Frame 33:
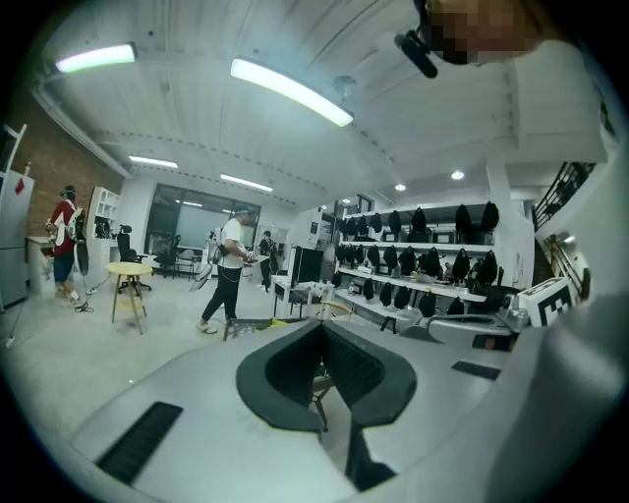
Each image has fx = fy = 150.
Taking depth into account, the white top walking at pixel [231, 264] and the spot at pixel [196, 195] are 403 centimeters apart.
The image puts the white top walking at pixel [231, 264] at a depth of 163 centimeters.
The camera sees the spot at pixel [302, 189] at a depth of 380 centimeters.
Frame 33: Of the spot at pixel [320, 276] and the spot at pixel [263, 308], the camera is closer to the spot at pixel [320, 276].
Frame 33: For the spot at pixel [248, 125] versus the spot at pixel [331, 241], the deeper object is the spot at pixel [331, 241].
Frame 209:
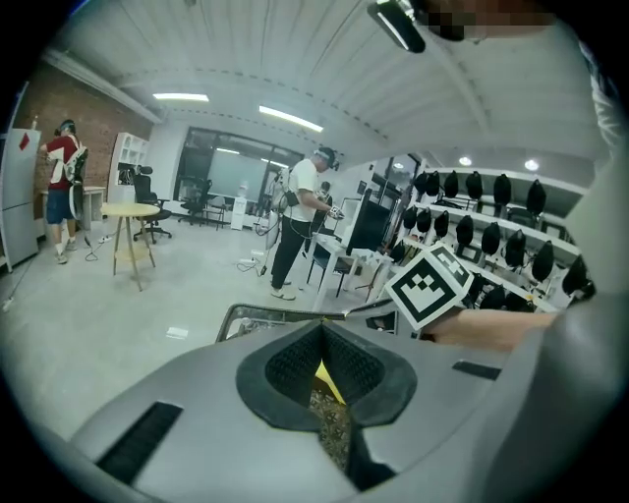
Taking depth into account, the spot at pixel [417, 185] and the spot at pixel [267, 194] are 372 centimeters apart.
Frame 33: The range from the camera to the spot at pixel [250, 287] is 369 centimeters.
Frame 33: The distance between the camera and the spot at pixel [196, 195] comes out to 380 centimeters.
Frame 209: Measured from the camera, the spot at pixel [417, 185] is 134 centimeters away.
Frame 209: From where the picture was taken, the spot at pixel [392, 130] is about 209 centimeters away.
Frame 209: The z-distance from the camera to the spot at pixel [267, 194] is 397 centimeters.
